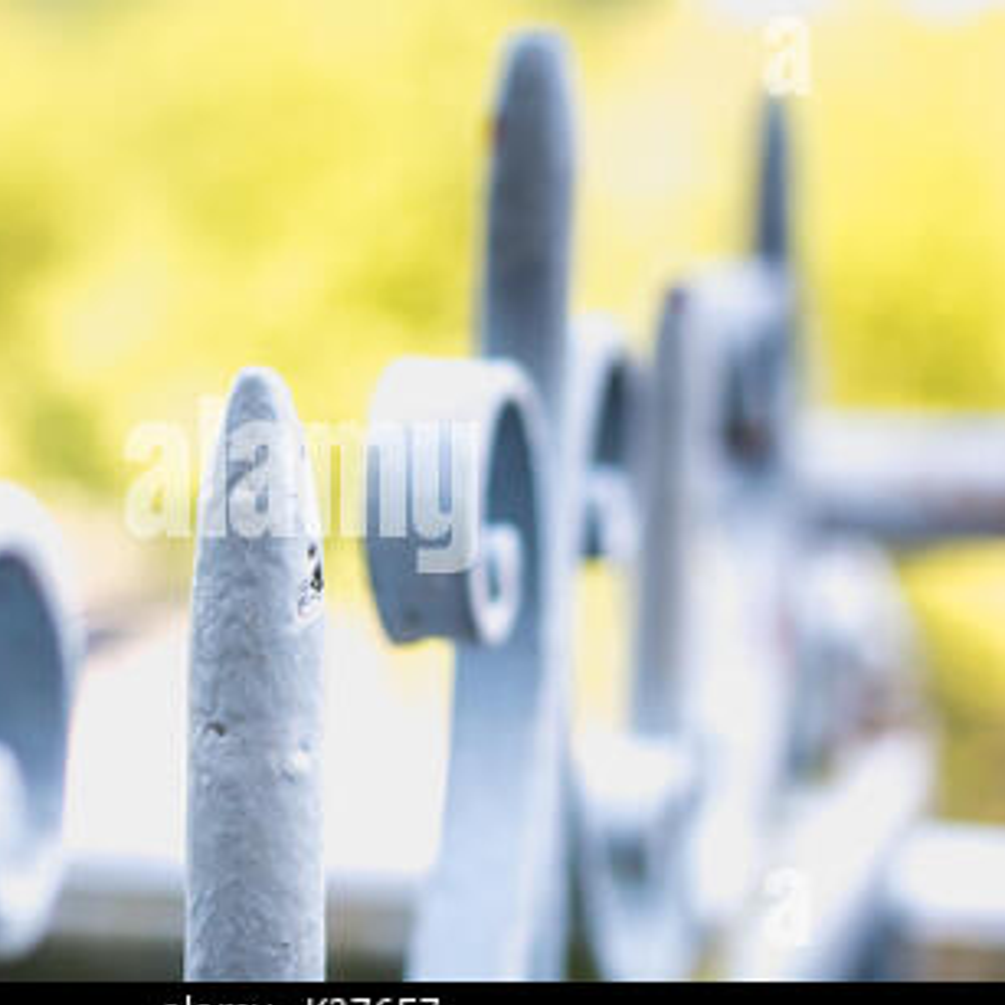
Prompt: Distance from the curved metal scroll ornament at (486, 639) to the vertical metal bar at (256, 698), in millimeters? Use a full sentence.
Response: Measured in 3D, the distance from the vertical metal bar at (256, 698) to the curved metal scroll ornament at (486, 639) is 92 millimeters.

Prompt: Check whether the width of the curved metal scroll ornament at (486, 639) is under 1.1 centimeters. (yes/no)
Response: no

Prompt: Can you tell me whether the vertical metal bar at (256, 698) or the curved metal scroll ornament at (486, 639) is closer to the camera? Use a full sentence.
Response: Of the curved metal scroll ornament at (486, 639) and the vertical metal bar at (256, 698), the one nearer the lens is the vertical metal bar.

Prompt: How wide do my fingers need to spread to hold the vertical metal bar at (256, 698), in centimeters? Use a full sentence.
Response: A grasp on the vertical metal bar at (256, 698) requires a jaw opening of about 1.4 centimeters.

